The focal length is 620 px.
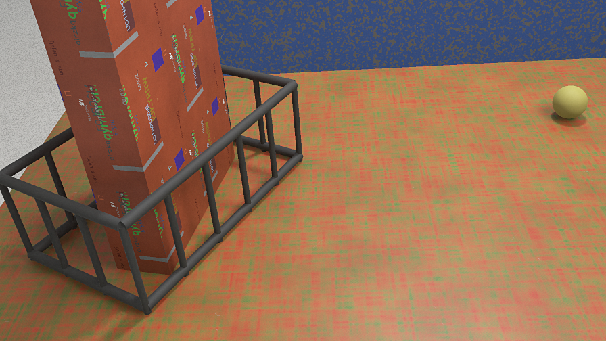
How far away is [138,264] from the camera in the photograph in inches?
22.62

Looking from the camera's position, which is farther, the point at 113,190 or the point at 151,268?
the point at 151,268

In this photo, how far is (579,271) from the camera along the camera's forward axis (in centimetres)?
54.5

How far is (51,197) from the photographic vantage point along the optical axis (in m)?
0.513

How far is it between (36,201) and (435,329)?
1.159ft

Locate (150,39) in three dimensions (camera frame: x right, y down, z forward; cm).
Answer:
(-12.4, -10.6, 50.0)

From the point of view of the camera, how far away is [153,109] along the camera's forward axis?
51.5 centimetres

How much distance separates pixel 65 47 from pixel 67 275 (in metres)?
0.228

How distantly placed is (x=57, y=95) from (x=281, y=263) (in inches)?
77.40

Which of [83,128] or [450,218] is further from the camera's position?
[450,218]

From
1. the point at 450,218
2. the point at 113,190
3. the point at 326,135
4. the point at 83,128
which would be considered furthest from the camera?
the point at 326,135

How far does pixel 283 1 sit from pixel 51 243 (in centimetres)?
62.4

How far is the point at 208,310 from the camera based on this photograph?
0.536 meters

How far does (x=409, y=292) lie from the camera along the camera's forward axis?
0.538 m

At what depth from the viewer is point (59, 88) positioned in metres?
0.475

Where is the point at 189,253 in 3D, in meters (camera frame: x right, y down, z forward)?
(-0.110, 0.080, 0.598)

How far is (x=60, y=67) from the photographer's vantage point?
1.519 ft

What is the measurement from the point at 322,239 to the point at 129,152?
0.208 meters

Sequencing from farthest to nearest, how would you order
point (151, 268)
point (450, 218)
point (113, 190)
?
point (450, 218), point (151, 268), point (113, 190)

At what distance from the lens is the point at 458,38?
110.3cm

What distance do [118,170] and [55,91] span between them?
1997 mm

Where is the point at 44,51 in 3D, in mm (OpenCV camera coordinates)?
(-1115, -514, 2650)
